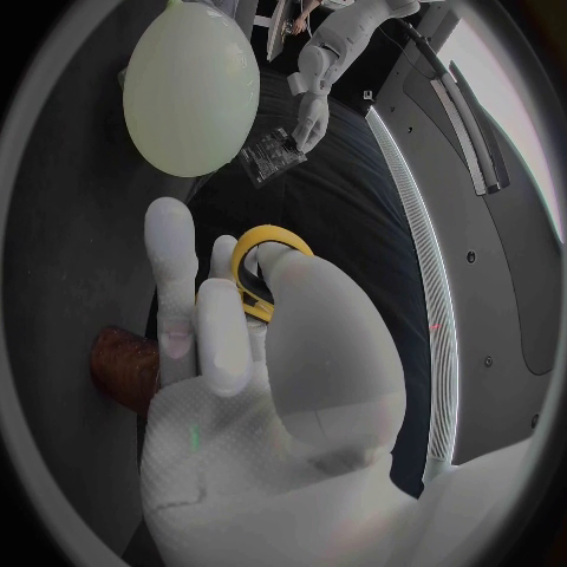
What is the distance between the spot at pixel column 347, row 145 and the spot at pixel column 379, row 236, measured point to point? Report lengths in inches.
approximately 33.3 inches
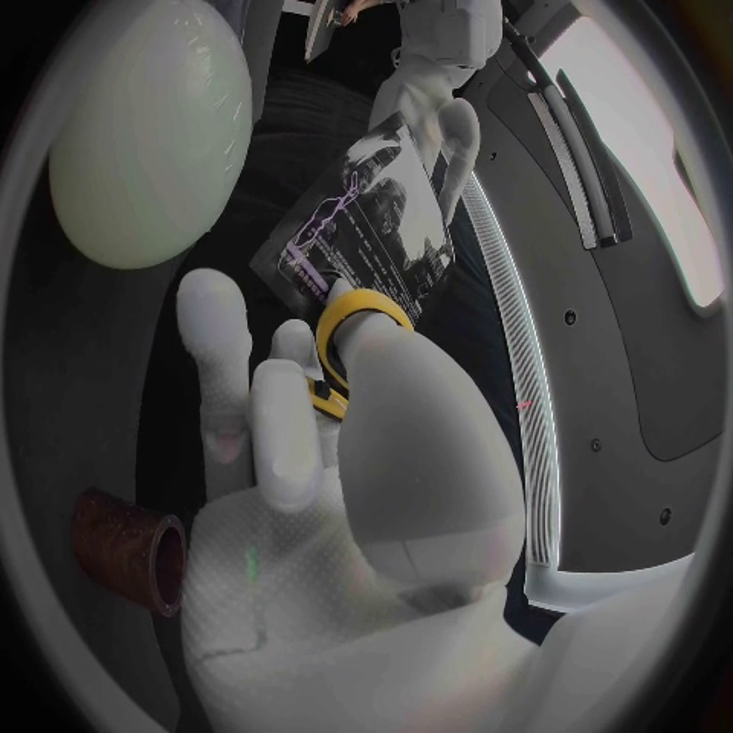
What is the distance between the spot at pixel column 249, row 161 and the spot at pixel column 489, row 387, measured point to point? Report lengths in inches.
approximately 63.3 inches
